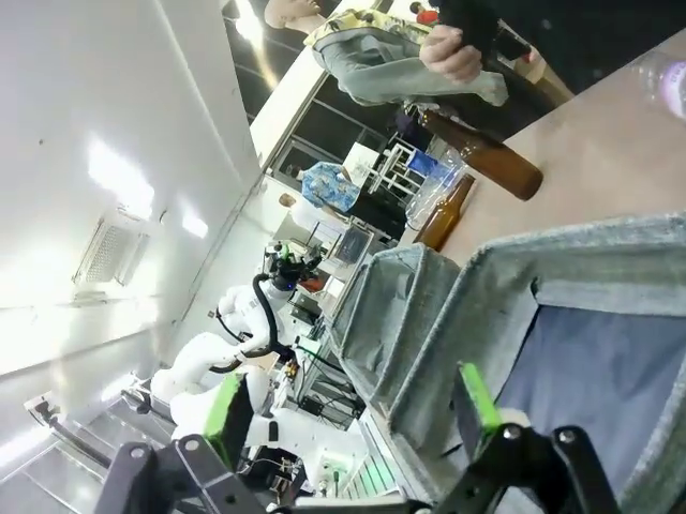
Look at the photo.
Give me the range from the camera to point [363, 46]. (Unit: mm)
About 1093 millimetres.
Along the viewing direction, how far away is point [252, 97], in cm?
About 509.5 centimetres.
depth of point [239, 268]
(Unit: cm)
About 562.5 centimetres.
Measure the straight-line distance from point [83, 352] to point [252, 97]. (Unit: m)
About 4.029 metres.
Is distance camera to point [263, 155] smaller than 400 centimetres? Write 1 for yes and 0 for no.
0
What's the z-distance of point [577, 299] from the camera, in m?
About 0.303 metres.
